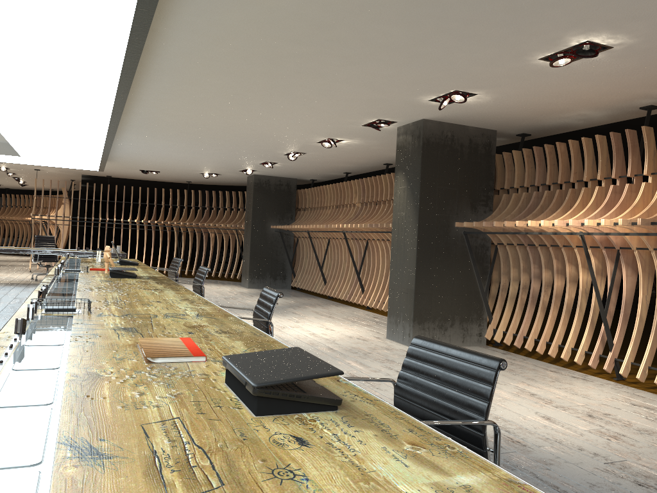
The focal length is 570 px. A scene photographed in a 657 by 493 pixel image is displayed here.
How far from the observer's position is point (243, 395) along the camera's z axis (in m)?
1.59

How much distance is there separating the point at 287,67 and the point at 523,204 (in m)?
3.54

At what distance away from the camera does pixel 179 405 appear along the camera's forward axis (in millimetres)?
1537

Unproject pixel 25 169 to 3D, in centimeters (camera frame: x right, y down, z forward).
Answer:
(-829, -185, 1555)

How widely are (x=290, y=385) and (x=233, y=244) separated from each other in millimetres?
14702

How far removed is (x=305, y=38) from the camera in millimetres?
4402

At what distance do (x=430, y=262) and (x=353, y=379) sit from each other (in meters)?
4.93

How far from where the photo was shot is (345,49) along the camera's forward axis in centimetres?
459

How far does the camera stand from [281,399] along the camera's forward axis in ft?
4.93

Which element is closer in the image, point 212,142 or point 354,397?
point 354,397

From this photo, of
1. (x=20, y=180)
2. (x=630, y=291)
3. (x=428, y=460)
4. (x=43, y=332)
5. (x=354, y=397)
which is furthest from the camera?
(x=20, y=180)

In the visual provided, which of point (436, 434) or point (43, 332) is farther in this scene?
point (43, 332)

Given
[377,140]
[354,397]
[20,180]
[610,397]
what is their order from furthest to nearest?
[20,180], [377,140], [610,397], [354,397]

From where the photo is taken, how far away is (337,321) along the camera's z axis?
8840 mm

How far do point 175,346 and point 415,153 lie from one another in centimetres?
530

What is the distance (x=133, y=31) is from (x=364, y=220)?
7.27 meters

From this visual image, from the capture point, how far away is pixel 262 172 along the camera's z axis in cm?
1334

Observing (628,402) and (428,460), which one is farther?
(628,402)

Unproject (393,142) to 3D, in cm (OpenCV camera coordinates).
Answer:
(98, -142, 858)

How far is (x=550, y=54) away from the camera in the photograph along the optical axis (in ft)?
14.6

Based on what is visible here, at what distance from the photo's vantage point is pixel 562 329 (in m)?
6.35

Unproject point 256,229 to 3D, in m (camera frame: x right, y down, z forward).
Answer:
(-1.74, -0.18, 13.87)

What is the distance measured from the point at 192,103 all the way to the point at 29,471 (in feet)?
20.1
